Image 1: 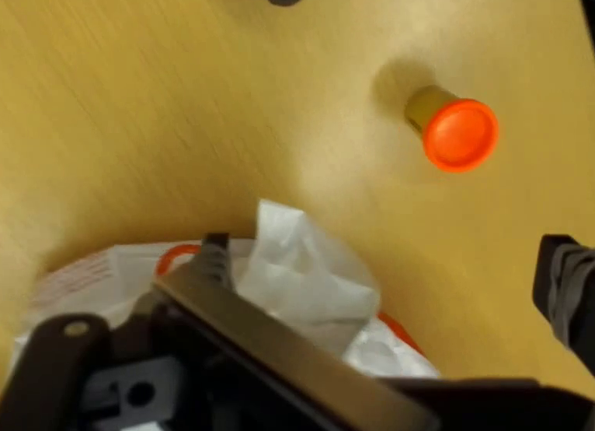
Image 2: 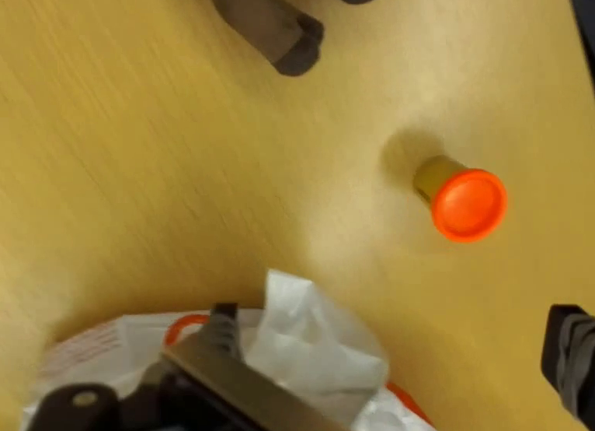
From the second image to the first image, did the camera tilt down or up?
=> down
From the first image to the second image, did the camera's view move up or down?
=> up
